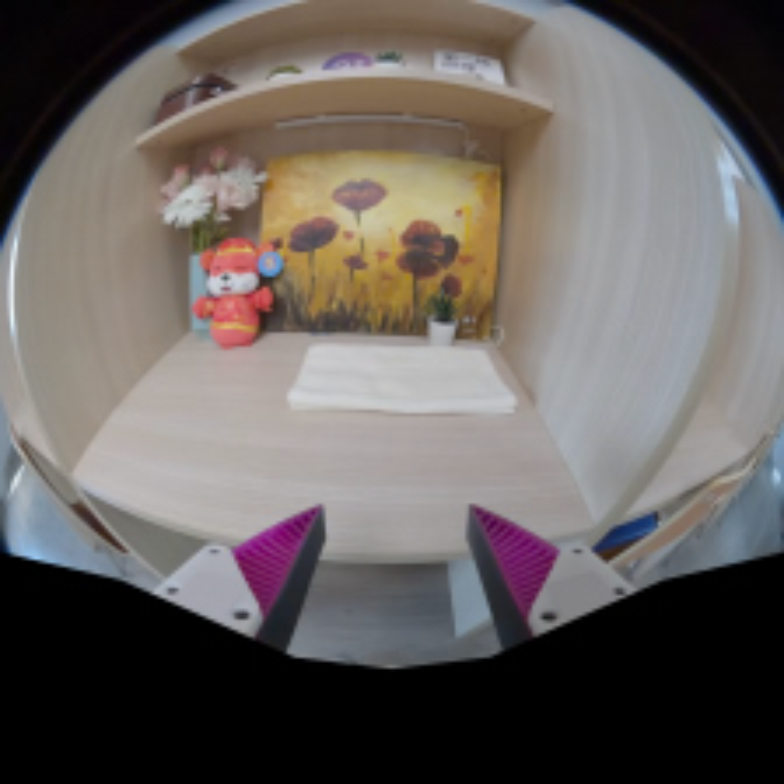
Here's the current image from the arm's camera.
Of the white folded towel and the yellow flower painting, the yellow flower painting is taller.
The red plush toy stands 19.8 cm high.
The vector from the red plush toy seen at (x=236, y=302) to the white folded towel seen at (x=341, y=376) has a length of 27.3 cm.
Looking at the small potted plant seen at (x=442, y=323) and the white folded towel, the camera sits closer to the white folded towel.
